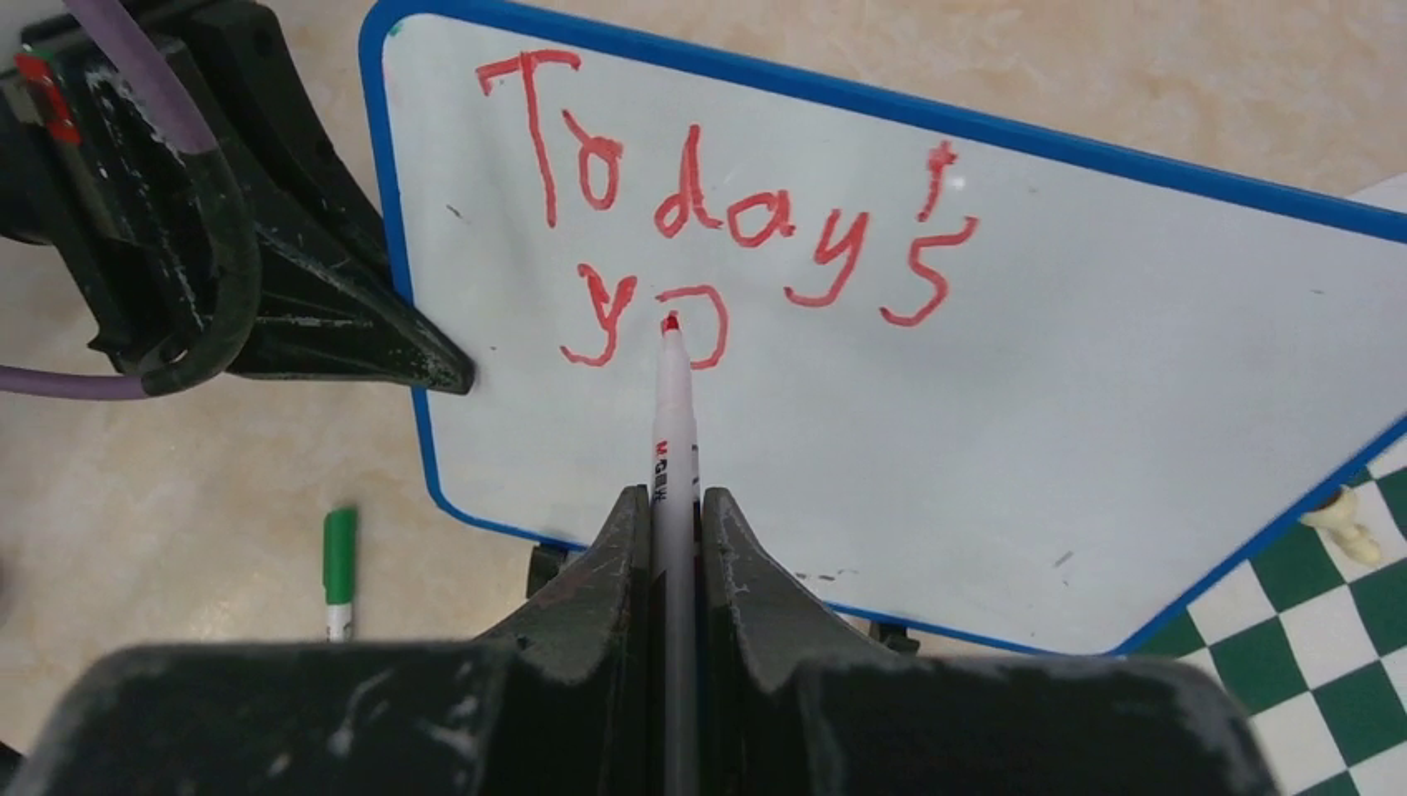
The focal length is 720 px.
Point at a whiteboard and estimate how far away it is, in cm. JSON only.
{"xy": [1047, 377], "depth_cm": 20.8}
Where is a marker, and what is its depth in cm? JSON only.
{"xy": [676, 430], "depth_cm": 15.5}
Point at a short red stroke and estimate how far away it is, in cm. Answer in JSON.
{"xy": [525, 62], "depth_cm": 17.3}
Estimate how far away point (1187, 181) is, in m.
0.164
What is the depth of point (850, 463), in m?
0.246
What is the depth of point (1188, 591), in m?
0.263
